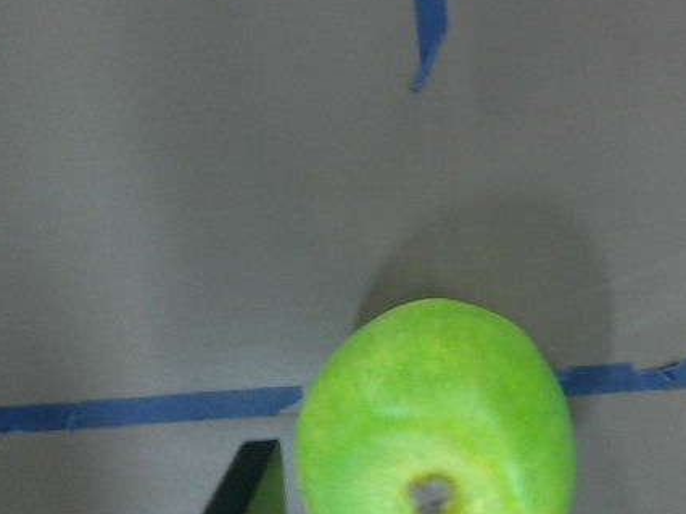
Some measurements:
**Question:** How deep is the green apple relative to the fingertips, in the gripper's pointing direction?
**Answer:** The approach-axis offset between the TCP and the green apple is 0.7 in.

**Question:** Relative to where the hand is now, is the green apple left or right?
**Answer:** To grasp the green apple, the jaws have to slide left.

